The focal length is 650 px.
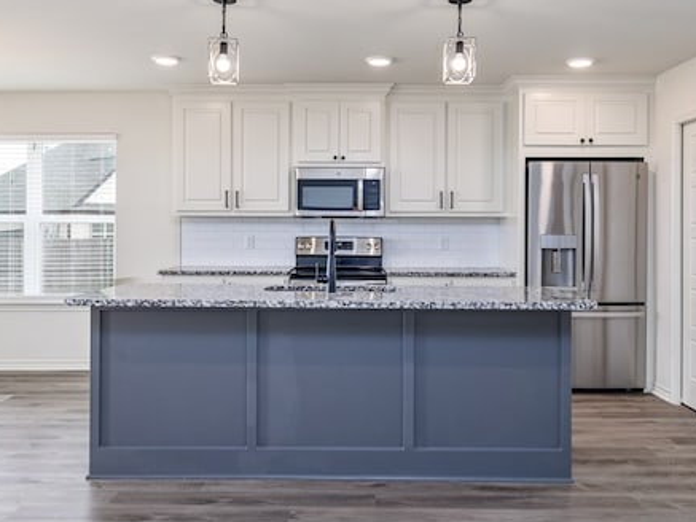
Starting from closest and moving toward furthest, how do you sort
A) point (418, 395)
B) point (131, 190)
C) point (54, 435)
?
point (418, 395) < point (54, 435) < point (131, 190)

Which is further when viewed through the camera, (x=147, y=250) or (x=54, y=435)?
(x=147, y=250)

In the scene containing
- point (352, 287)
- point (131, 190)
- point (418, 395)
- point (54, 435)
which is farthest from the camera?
point (131, 190)

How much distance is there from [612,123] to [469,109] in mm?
1090

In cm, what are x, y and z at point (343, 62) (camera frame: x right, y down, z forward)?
(-3, -137, 441)

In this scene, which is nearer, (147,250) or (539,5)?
(539,5)

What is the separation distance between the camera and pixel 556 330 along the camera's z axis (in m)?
3.09

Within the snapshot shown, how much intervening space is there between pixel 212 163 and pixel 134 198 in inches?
31.5

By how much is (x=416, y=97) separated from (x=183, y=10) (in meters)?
2.33

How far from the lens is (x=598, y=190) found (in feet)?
15.5

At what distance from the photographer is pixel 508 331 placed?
3098mm

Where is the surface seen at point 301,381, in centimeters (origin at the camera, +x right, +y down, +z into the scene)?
(-22, 57, 312)

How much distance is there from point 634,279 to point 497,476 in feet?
7.68

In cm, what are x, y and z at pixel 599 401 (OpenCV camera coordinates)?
(177, 99, 459)

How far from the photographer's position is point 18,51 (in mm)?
4119

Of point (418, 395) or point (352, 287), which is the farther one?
point (352, 287)

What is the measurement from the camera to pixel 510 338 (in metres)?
3.10

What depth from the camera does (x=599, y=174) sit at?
4724mm

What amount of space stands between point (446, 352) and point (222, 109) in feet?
9.90

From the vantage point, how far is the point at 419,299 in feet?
9.38

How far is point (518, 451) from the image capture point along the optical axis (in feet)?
10.3

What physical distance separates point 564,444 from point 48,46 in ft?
12.4

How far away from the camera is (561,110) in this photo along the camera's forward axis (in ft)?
15.9
